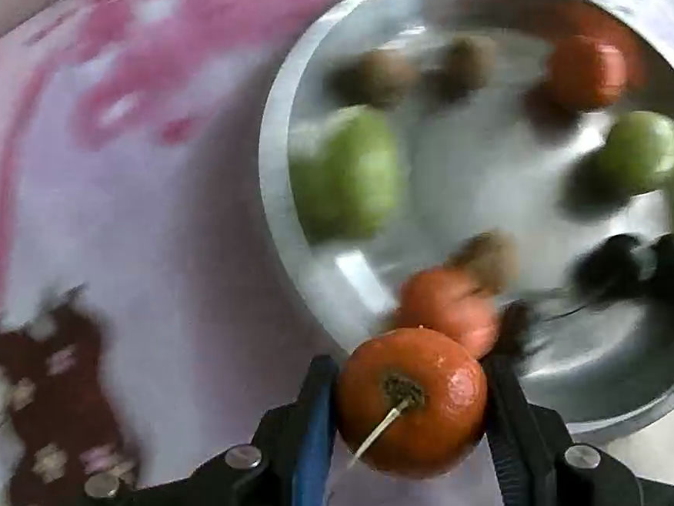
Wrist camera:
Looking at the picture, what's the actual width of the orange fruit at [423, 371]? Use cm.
3 centimeters

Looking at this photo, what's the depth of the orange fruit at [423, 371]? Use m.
0.10 meters

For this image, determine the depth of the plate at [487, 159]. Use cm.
21 centimeters

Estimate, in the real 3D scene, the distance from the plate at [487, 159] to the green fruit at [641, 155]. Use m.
0.07 meters

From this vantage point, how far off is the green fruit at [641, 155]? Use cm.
19 centimeters

